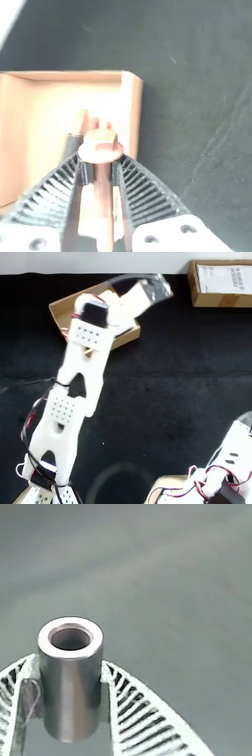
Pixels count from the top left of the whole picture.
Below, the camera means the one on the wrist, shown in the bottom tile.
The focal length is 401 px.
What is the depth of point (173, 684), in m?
0.305
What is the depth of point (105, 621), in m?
0.335
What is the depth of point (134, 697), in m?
0.110
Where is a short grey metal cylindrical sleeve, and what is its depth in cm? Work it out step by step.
Position in the image: (69, 690)
Edge pixels: (70, 617), (70, 742)
Apparent span = 742 - 617 = 125 px
Actual span ~ 4.0 cm
Distance from the camera = focal length * actual span / apparent span = 401 * 4.0 / 125 = 12.8 cm
